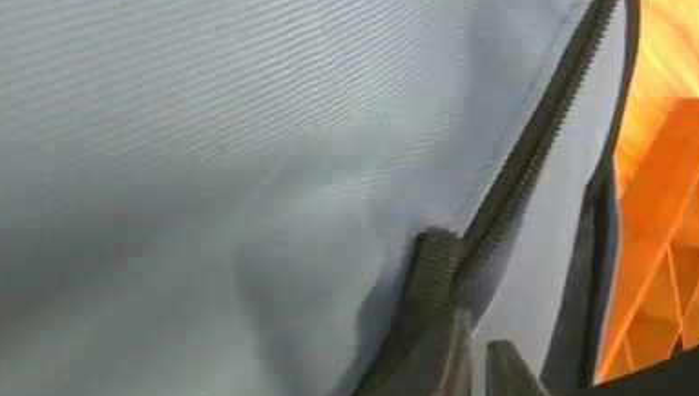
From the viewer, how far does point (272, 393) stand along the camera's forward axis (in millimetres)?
145

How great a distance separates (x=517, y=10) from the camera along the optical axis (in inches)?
6.45

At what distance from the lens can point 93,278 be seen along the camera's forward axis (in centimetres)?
11.6

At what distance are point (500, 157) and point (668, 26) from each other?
0.513m

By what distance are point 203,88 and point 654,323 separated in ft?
1.720

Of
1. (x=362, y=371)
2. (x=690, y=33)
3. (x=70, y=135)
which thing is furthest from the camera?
(x=690, y=33)

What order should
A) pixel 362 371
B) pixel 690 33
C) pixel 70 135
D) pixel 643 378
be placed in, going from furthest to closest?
pixel 690 33 > pixel 643 378 > pixel 362 371 > pixel 70 135

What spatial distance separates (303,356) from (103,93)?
2.45 inches

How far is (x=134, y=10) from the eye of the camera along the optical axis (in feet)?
0.350

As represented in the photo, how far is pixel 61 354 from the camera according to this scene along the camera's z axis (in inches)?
4.67

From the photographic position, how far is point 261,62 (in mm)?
121

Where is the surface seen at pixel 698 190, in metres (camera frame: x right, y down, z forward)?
(0.270, -0.007, 0.577)

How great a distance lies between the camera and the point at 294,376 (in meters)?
0.146

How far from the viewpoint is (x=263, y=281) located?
0.138 m

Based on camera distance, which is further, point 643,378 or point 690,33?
point 690,33

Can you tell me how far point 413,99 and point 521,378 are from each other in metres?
0.059

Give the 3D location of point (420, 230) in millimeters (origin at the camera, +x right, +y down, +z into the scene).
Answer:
(14, 7, 155)

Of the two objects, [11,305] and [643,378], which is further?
[643,378]

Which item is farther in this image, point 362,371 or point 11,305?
point 362,371

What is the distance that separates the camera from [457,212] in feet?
0.521

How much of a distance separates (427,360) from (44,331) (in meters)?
0.054

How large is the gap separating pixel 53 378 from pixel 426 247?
68 millimetres

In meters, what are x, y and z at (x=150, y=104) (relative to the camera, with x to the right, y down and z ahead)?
(-0.026, -0.012, 0.111)
